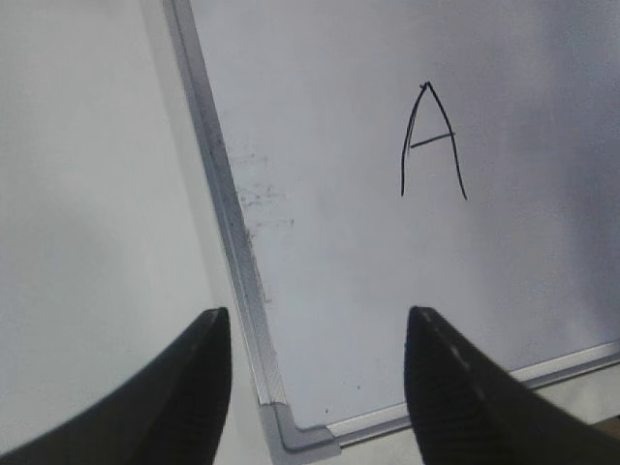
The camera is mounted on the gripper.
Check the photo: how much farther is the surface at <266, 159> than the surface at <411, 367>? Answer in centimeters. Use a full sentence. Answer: In this image, the surface at <266, 159> is behind the surface at <411, 367> by roughly 21.4 cm.
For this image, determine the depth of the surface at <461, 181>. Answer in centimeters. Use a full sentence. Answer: Along the camera's viewing axis, the surface at <461, 181> is 34.9 cm out.
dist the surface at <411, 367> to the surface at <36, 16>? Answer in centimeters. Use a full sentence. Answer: The 3D distance between the surface at <411, 367> and the surface at <36, 16> comes to 32.4 cm.
